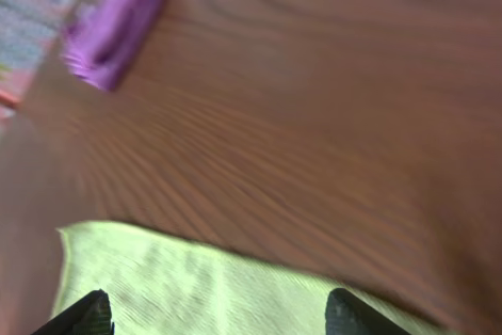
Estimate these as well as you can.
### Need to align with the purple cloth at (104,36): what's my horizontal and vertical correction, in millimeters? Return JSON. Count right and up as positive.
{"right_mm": -125, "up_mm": 68}

